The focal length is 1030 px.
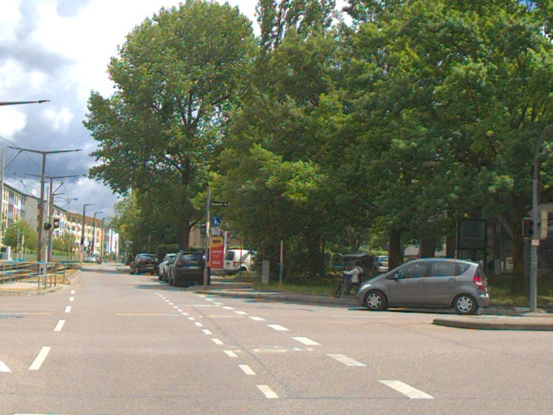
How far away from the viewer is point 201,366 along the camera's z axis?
13.0 metres

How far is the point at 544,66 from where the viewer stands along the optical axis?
110 feet

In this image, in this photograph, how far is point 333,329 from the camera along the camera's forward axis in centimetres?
1966

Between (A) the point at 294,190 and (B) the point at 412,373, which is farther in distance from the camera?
(A) the point at 294,190

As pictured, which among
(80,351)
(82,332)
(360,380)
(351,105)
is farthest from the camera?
(351,105)

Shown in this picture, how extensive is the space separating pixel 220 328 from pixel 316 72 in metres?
30.2

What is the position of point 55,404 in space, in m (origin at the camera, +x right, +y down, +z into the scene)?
(-2.07, 1.76, 9.50)

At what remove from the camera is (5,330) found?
704 inches

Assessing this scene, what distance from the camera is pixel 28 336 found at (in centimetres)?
1672

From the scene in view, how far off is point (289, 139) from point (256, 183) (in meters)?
4.97

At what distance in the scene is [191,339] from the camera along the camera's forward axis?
16945 mm

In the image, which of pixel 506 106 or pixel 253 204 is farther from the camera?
pixel 253 204

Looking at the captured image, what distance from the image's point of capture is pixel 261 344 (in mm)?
16188

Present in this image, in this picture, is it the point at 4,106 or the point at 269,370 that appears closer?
the point at 269,370

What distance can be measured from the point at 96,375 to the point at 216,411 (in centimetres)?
274

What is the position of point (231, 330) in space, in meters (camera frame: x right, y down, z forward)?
(-0.84, 2.18, 19.06)

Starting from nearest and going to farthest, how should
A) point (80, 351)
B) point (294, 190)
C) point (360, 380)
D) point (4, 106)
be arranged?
point (360, 380)
point (80, 351)
point (294, 190)
point (4, 106)

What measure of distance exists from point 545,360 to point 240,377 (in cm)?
491

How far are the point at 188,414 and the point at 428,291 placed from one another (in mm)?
21780

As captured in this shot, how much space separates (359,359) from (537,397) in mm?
3774

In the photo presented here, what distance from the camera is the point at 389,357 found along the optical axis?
1456 cm

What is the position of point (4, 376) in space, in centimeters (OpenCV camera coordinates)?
(-309, 182, 1150)

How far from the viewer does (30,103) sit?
59912 mm
